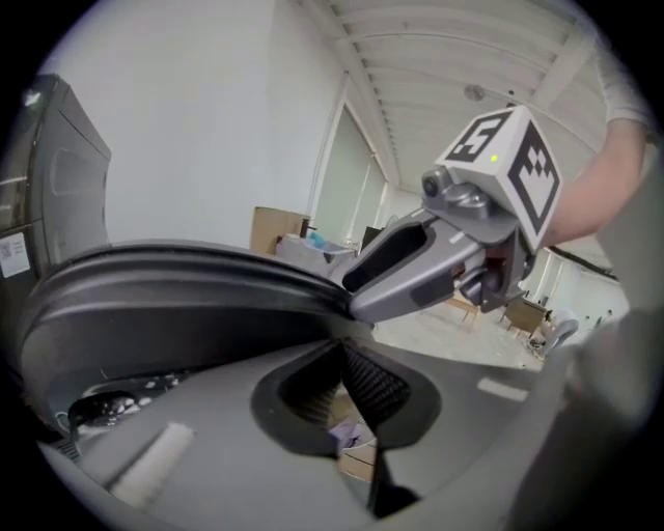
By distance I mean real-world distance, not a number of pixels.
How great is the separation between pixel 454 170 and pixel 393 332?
1.884 meters

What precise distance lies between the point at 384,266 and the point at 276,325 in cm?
12.7

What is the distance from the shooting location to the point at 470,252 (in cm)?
7.8

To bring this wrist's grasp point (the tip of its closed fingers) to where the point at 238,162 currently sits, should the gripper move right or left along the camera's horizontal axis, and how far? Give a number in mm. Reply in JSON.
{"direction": "left", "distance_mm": 561}

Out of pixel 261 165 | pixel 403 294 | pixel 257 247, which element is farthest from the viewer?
pixel 257 247

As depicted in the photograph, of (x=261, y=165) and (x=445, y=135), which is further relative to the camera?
(x=445, y=135)

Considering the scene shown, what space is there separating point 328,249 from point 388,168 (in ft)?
10.973

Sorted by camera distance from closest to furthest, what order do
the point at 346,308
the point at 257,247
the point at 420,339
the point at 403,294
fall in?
the point at 403,294 < the point at 346,308 < the point at 257,247 < the point at 420,339

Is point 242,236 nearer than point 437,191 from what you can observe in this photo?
No

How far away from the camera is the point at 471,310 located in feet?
6.241

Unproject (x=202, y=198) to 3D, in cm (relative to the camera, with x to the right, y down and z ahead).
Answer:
(-68.0, -34.2, 62.5)

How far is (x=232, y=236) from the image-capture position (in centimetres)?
86.5

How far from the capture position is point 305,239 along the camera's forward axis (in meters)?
1.300

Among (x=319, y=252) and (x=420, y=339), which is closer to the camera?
(x=319, y=252)

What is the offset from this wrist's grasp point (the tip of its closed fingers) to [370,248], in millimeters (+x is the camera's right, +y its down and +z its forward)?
(31, -72, 57)

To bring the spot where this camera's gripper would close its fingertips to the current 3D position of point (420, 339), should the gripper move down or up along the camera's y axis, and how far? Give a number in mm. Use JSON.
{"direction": "down", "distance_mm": 829}

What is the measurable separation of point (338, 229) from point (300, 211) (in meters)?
1.267

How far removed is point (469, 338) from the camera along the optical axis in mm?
1720

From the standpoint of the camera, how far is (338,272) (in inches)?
46.70

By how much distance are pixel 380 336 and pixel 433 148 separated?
3285 mm

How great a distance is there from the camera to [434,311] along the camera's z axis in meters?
2.393

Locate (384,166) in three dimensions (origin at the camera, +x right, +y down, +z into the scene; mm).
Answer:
(1188, -2400, 3338)

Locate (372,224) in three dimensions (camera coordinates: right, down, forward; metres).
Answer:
(1.140, -1.233, 4.589)

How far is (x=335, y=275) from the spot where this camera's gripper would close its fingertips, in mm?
1033

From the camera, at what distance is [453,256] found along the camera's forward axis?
82mm

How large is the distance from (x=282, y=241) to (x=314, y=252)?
0.975ft

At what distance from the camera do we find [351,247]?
3.077 meters
